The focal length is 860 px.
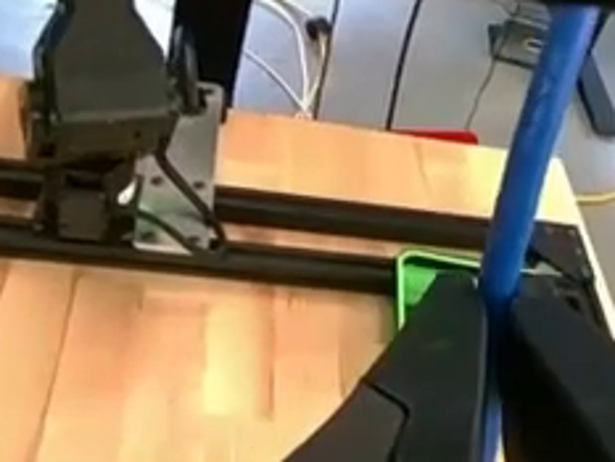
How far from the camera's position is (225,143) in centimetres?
69.6

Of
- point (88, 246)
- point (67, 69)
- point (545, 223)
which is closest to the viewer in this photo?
point (67, 69)

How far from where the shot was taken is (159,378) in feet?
1.781

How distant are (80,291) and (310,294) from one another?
0.500 ft

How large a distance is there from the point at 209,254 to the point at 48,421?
150mm

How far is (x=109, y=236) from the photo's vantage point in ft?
1.935

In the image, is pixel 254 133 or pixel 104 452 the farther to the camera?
pixel 254 133

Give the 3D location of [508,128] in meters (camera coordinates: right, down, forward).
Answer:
(0.517, -0.265, 2.132)

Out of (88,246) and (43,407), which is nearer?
(43,407)

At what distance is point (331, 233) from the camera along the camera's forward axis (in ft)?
2.109

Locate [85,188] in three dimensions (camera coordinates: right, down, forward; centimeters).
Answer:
(-13.8, -2.8, 55.9)

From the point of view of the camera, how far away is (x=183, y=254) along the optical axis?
1.960 feet

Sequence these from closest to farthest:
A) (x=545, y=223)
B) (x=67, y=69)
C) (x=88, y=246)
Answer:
(x=67, y=69) → (x=88, y=246) → (x=545, y=223)

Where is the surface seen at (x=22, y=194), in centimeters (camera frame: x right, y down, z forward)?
(-19.4, -2.7, 61.4)

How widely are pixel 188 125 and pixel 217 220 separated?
9.7 cm

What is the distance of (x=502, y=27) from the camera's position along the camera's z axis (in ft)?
7.851

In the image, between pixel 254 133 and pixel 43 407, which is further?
pixel 254 133

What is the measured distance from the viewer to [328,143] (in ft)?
2.372

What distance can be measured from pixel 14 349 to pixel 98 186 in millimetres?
110

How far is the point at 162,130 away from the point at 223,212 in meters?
0.114

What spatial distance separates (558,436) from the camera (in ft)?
0.236

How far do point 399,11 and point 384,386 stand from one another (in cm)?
243.9

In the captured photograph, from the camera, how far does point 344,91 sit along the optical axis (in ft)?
6.881
